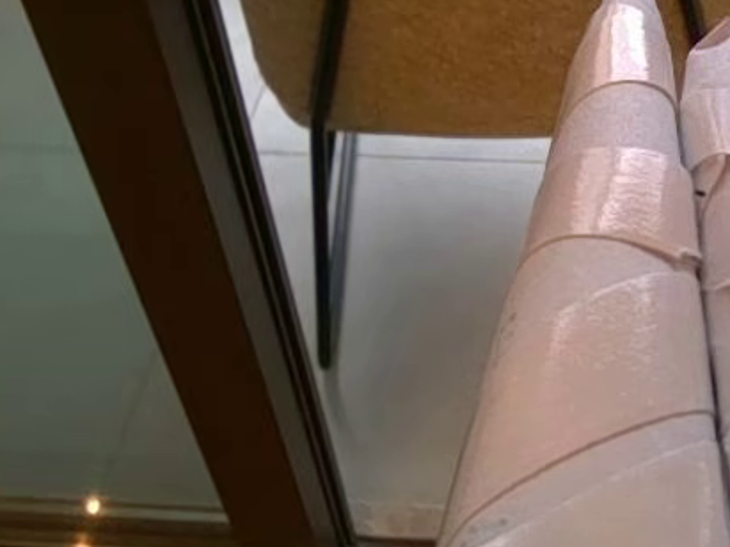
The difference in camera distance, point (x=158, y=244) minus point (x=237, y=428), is -7.6 inches.
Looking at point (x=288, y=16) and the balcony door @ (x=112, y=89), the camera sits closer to the balcony door @ (x=112, y=89).
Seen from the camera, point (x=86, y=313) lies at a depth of 42.3 inches.
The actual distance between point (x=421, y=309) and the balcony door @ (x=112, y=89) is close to 37.8 inches.
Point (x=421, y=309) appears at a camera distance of 68.4 inches.
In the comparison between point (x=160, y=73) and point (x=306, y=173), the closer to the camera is point (x=160, y=73).
